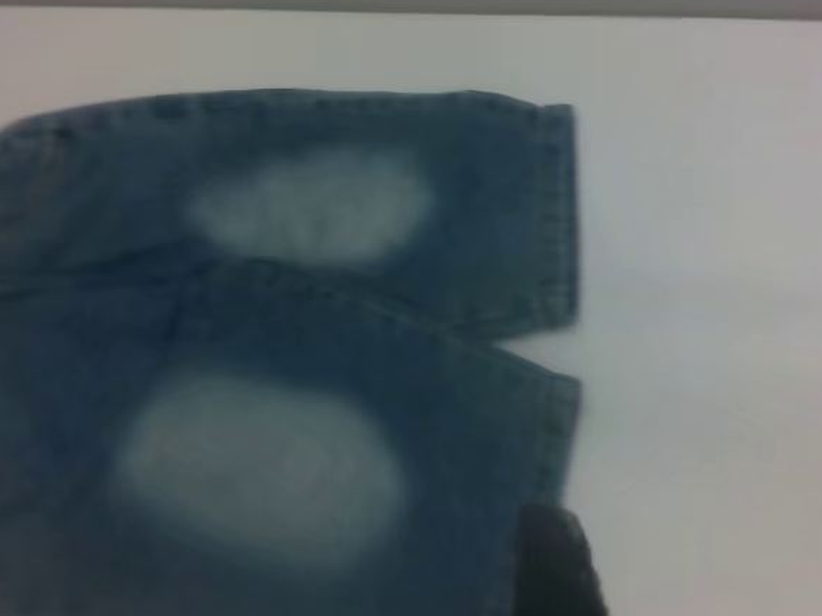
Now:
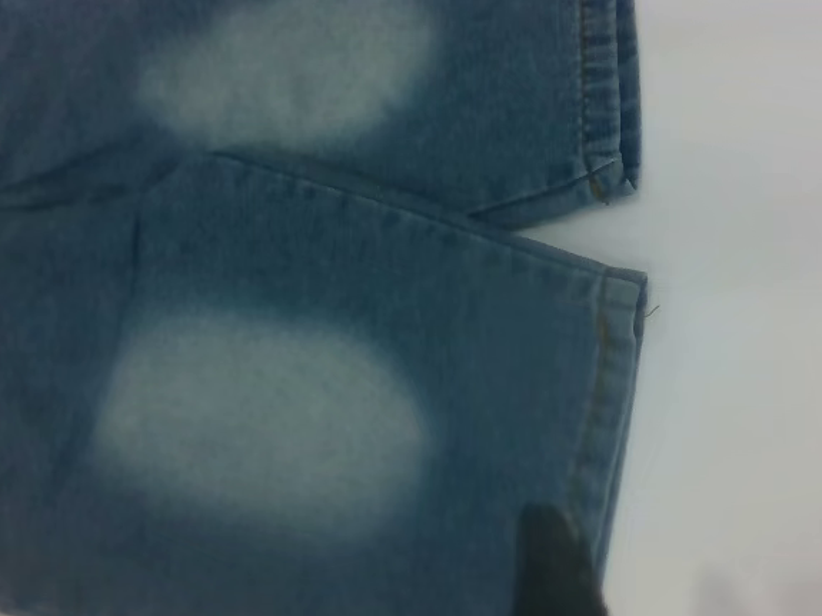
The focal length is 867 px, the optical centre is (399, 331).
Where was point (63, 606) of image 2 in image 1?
[60, 615]
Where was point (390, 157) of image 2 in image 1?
[390, 279]
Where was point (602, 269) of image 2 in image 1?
[550, 374]
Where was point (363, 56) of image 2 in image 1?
[373, 207]
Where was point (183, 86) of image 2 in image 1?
[225, 211]
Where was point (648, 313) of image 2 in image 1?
[582, 411]
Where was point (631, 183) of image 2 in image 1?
[572, 316]
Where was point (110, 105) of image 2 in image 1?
[163, 217]
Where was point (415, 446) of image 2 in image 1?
[393, 495]
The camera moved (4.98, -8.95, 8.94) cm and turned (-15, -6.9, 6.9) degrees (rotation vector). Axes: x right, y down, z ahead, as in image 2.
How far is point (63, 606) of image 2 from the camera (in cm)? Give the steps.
Match in image 1: (60, 615)
Lens distortion: small
With the camera's turn undone = (60, 615) rotated by (15, 6.9, -6.9) degrees = (210, 402)
Parallax in y = 402 - 606 = -204 px
Pixels from centre = 402 - 331 = 71 px
Depth = (focal length × move down - pixels from centre × move ahead) / parallax = (867 × (-8.95) - 71 × 8.94) / (-204) = (-7759.65 - 634.74) / (-204) = -8394.39 / (-204) = 41.1 cm
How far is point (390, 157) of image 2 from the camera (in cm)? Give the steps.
Match in image 1: (390, 279)
Lens distortion: small
With the camera's turn undone = (390, 279) rotated by (15, 6.9, -6.9) degrees = (477, 36)
Parallax in y = 36 - 157 = -121 px
Pixels from centre = 36 - 331 = -295 px
Depth = (focal length × move down - pixels from centre × move ahead) / parallax = (867 × (-8.95) - (-295) × 8.94) / (-121) = (-7759.65 - (-2637.3)) / (-121) = -5122.35 / (-121) = 42.3 cm
